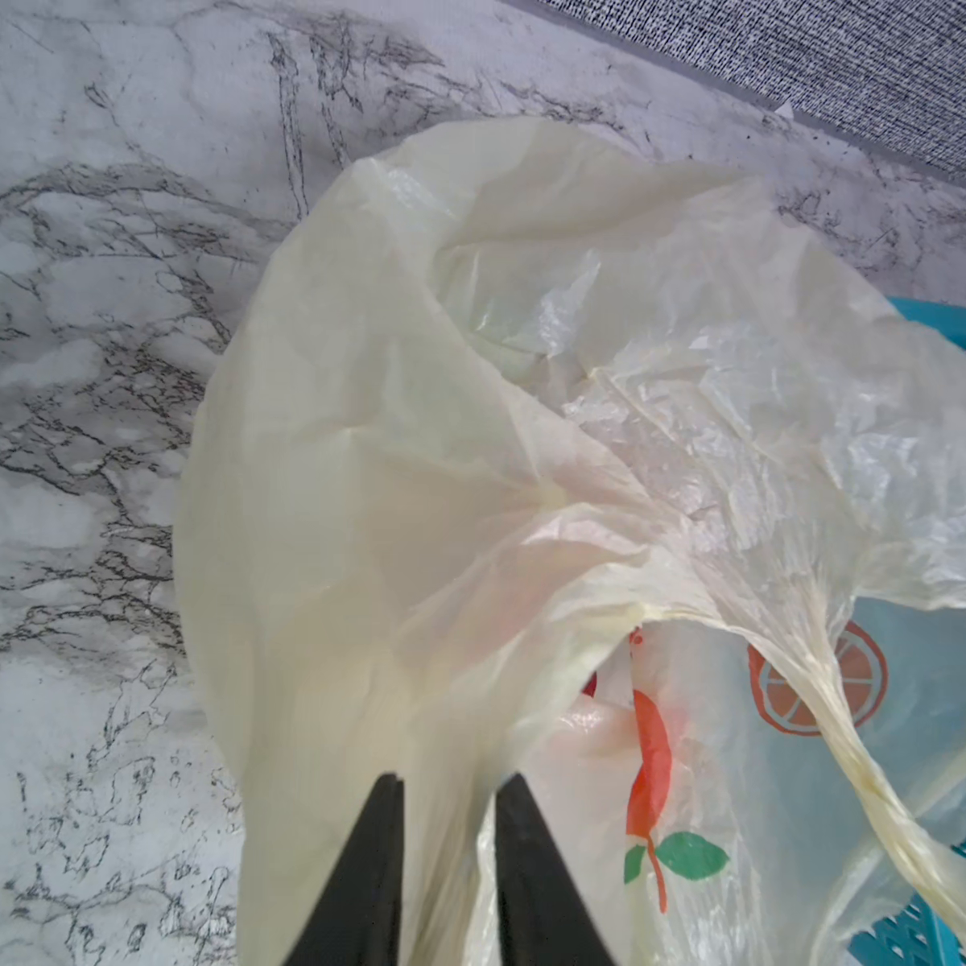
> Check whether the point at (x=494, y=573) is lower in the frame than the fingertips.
no
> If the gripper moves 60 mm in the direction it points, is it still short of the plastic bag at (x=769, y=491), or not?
yes
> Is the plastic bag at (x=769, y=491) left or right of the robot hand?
right
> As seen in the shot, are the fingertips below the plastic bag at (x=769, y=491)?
yes
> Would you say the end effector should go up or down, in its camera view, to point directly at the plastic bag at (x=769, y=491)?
up
